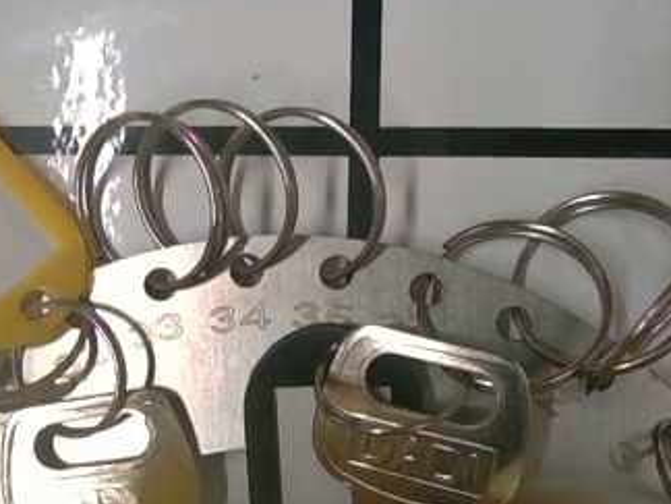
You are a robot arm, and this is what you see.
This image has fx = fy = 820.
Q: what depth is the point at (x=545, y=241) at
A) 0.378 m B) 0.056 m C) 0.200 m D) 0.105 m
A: D)
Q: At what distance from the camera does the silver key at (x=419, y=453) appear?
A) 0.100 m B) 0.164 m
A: A)
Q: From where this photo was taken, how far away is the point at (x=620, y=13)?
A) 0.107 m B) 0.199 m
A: A)
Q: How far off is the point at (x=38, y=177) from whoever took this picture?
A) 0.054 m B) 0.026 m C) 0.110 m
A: C)
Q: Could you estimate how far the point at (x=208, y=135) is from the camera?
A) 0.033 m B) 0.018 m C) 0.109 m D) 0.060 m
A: C)
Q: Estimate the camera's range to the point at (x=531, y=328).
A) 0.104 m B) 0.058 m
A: A)
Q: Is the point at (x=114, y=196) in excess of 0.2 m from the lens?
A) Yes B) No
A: B)
